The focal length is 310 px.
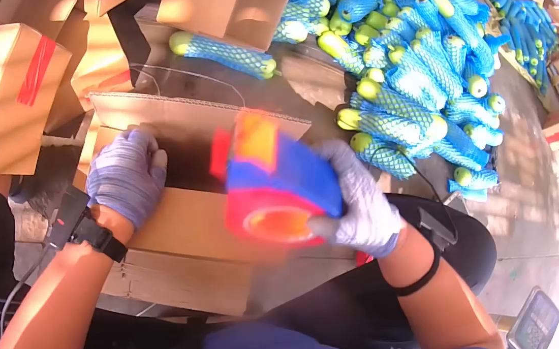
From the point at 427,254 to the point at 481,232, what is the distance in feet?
0.677

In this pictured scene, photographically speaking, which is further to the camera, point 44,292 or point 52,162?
point 52,162

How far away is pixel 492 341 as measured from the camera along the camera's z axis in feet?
0.936

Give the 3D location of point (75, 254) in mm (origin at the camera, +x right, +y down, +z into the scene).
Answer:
(-215, 78, 271)

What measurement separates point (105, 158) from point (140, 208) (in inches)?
3.16

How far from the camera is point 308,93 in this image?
3.016 feet

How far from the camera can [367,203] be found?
31.1 cm

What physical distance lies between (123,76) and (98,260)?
546mm

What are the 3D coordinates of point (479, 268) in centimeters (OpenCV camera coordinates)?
(33.0, 13.4, 41.4)

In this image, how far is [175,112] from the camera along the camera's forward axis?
1.219ft

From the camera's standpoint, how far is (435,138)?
884 mm

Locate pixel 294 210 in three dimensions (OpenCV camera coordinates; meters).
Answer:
(0.015, 0.034, 0.295)

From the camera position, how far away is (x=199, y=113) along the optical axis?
0.360 m

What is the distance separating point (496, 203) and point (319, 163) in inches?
45.79

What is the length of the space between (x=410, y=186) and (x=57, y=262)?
0.954 m

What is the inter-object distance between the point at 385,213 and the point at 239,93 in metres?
0.633

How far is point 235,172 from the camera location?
0.249 m

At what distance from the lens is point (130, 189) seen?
0.326m

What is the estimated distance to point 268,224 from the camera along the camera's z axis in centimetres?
31.5
